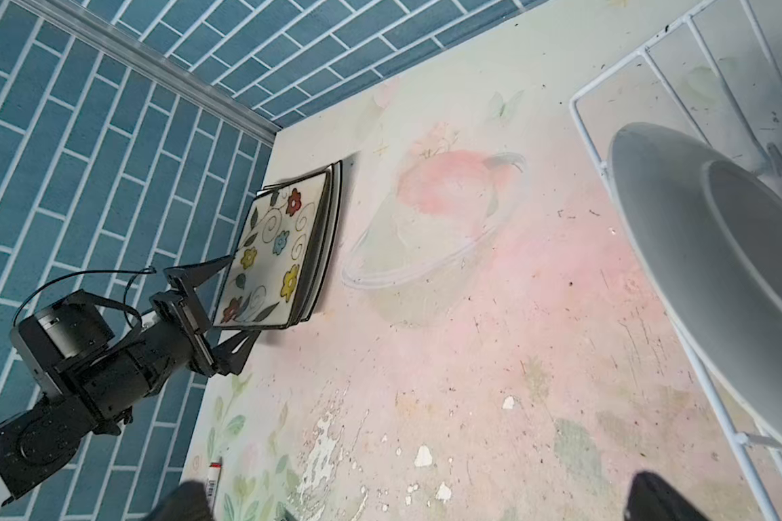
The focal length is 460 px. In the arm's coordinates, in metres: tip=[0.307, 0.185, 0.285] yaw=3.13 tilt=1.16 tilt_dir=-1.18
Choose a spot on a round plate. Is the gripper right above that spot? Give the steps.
Round plate: at (755, 291)
Spot straight below the gripper: (721, 517)
Gap right in the picture ≈ 0.062 m
Gap up in the picture ≈ 0.073 m
Picture right, in the arm's axes = (cos(yaw), sin(yaw)) = (cos(3.13), sin(3.13)) = (-1.000, 0.012)
Picture up, in the arm's axes = (-sin(yaw), cos(yaw)) = (-0.012, -1.000)
Move = gap right · picture right + gap up · picture up = 0.062 · (-1.000, 0.012) + 0.073 · (-0.012, -1.000) = (-0.063, -0.072) m
Target = tip + move = (0.307, 0.185) + (-0.063, -0.072) = (0.244, 0.113) m
Distance to move = √((-0.063)² + (-0.072)²) = 0.096 m
Lined up (within 0.02 m)? 0.096 ≥ 0.02, so no
